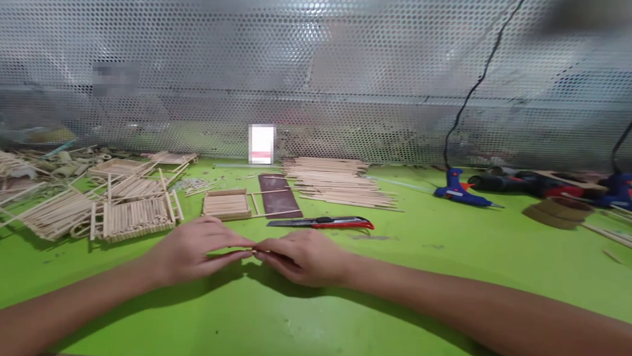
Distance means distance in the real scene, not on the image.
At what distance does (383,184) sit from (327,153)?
253mm

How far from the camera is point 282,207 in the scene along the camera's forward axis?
16.37 inches

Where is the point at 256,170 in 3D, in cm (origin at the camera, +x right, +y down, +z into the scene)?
(-18.3, -3.0, 56.7)

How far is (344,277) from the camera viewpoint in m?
0.249

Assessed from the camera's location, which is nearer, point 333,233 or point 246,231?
point 246,231

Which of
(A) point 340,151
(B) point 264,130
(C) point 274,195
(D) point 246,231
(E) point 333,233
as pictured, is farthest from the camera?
(A) point 340,151

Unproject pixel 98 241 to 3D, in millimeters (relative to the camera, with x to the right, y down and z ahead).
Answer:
(-351, 139, 234)

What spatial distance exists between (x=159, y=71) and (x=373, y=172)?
122.2cm

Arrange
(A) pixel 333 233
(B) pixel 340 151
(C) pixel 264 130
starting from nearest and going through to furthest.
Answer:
(A) pixel 333 233 < (C) pixel 264 130 < (B) pixel 340 151

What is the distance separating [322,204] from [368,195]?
0.129 meters

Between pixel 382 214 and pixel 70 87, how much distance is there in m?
1.741

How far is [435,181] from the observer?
69.0 centimetres

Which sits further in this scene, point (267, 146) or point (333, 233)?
point (267, 146)

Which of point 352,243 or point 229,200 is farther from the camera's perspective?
point 229,200

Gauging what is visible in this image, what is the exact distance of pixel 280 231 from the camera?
345 millimetres

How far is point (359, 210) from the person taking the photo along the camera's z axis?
46.3 cm

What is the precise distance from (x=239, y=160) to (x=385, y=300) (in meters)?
0.565

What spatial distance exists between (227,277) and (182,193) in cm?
28.0

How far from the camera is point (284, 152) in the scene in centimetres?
75.1

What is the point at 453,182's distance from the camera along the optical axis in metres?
0.593

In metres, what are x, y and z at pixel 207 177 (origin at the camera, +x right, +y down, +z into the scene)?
(-0.300, -0.002, 0.477)

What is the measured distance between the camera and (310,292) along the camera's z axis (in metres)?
0.254

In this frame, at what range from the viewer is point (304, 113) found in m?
0.798
